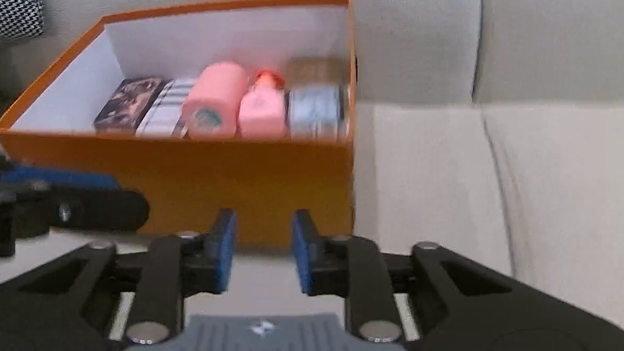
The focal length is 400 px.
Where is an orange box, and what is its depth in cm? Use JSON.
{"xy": [218, 175], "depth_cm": 24.6}
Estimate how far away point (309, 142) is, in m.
0.216
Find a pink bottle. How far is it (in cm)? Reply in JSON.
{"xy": [264, 109], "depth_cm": 36.1}
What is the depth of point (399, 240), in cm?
29.3
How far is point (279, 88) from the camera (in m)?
0.415
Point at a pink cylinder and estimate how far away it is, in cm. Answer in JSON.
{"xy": [216, 101], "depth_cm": 36.2}
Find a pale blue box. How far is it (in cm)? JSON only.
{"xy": [314, 112], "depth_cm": 34.8}
